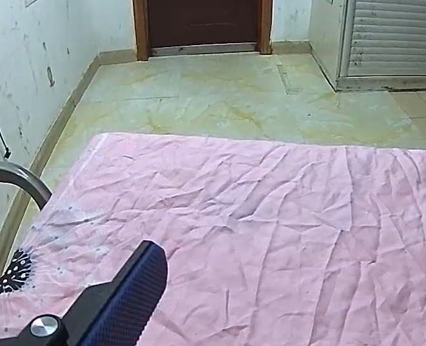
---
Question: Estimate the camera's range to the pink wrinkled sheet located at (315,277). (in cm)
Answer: approximately 27.6 cm

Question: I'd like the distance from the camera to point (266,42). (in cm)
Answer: approximately 253.4 cm

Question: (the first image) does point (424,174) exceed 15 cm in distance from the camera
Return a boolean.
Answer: true

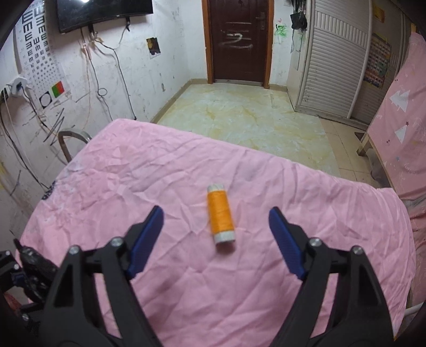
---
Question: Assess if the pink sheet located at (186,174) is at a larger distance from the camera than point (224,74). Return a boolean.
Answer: false

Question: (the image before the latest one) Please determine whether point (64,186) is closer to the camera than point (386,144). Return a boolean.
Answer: true

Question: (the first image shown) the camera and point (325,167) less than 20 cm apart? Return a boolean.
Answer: false

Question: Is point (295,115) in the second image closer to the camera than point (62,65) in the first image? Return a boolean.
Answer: true

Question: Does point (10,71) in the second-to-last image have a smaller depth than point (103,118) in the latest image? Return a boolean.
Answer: false

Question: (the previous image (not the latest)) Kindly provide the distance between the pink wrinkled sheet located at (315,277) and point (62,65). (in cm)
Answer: approximately 202.6 cm

